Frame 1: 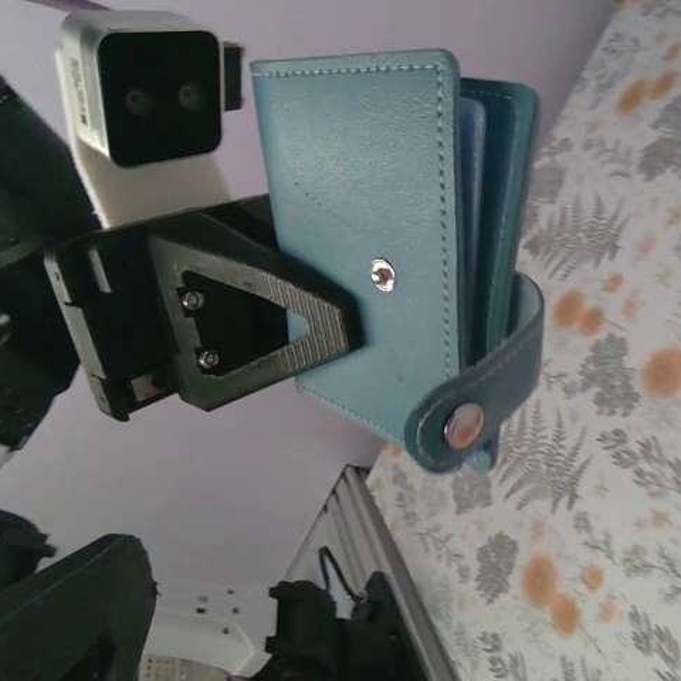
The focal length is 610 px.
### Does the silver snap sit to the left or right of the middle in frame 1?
Right

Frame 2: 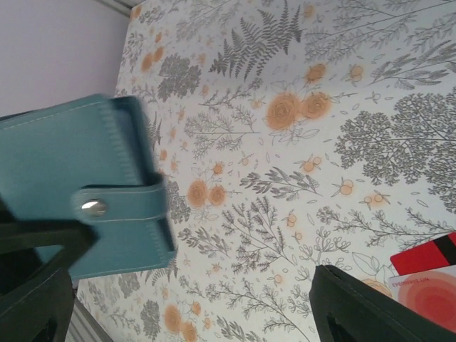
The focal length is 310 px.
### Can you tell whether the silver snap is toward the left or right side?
Left

